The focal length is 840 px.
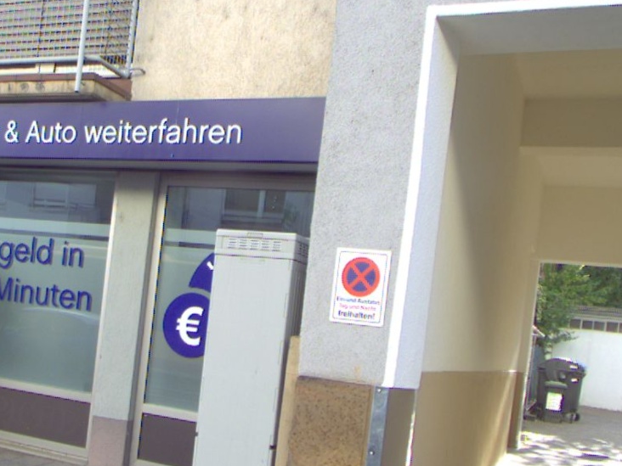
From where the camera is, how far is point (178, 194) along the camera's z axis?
23.3 feet

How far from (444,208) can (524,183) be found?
19.8 feet

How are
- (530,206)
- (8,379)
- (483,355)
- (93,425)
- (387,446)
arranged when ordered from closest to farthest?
(387,446), (93,425), (8,379), (483,355), (530,206)

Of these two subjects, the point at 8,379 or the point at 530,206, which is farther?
the point at 530,206

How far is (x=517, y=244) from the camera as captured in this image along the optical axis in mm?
10872

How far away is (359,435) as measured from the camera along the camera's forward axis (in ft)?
15.1

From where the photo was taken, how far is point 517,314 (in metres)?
12.0

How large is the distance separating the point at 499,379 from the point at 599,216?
509cm

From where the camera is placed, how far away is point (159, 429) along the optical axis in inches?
260

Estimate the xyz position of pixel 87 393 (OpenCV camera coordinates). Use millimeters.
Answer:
(-1874, 1297, 6827)

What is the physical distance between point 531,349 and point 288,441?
1060 centimetres

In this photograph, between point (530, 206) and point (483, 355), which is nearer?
point (483, 355)

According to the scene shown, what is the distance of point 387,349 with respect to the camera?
4694mm

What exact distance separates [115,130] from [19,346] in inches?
137

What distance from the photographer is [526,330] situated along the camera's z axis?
14.6m

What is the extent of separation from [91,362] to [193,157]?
1.94m

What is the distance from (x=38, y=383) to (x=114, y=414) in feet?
3.06

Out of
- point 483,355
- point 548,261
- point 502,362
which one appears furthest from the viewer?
point 548,261

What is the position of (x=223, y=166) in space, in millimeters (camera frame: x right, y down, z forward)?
(-663, -477, 6392)

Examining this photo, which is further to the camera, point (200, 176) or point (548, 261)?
point (548, 261)

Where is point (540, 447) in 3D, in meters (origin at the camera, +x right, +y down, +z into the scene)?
(3.94, 3.67, 15.53)

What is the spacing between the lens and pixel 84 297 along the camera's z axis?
6976 millimetres

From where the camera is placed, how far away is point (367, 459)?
15.1 ft
